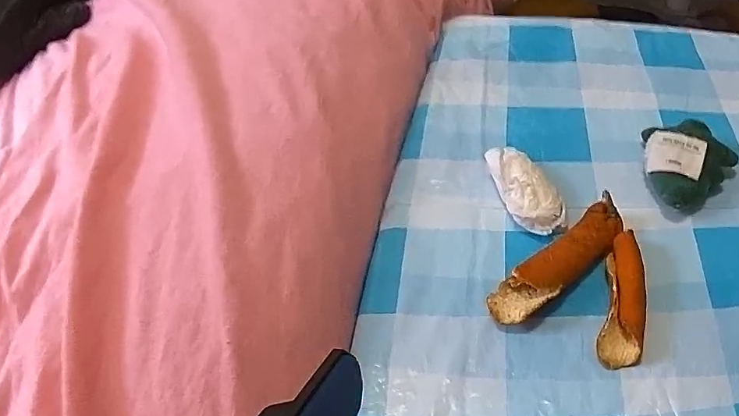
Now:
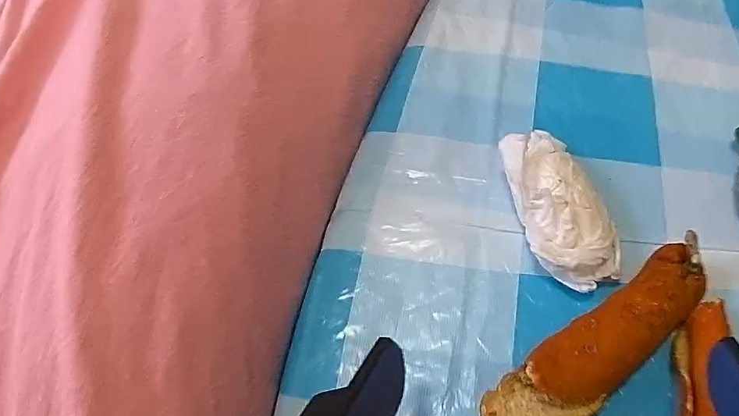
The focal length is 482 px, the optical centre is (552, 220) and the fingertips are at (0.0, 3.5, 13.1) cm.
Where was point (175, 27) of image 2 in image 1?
[259, 97]
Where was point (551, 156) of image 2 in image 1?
[517, 159]
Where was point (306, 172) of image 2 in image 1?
[367, 182]
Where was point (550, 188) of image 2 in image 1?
[518, 177]
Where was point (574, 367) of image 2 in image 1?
[540, 267]
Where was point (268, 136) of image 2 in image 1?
[342, 159]
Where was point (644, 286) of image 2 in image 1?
[580, 224]
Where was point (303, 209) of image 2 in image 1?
[367, 204]
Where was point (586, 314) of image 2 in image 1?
[547, 246]
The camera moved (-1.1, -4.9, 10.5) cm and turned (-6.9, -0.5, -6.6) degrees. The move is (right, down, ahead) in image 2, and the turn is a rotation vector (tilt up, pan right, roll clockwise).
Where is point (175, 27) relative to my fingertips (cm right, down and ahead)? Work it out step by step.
Match in image 1: (259, 97)
Lens distortion: too large to triangulate
Depth by eye ≈ 15.0 cm
Right of the camera ≈ -16.5 cm
Down from the camera ≈ -8.4 cm
Offset = (right, down, depth) − fingertips = (-16.5, -8.4, 15.0) − (0.0, 3.5, 13.1) = (-16.5, -11.9, 1.9) cm
Between the fingers? no
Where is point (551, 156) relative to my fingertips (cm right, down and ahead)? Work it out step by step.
Match in image 1: (517, 159)
Lens distortion: small
Without the rotation = (517, 159) rotated by (6.9, 0.5, 6.6) degrees = (531, 95)
Shift in y = 95 − 156 = -61 px
Pixels from centre = 95 − 220 = -125 px
Depth = (focal length × move down − pixels from centre × move ahead) / shift = (482 × (-4.9) − (-125) × 10.5) / (-61) = (-2361.8 − (-1312.5)) / (-61) = -1049.3 / (-61) = 17.2 cm
Right of the camera = (x − centre x) × depth / focal length = (551 − 552) × 17.2 / 482 = 0.0 cm
Down from the camera = (y − centre y) × depth / focal length = (156 − 220) × 17.2 / 482 = -2.3 cm
Offset = (right, down, depth) − fingertips = (0.0, -2.3, 17.2) − (0.0, 3.5, 13.1) = (0.0, -5.8, 4.1) cm
Between the fingers? no
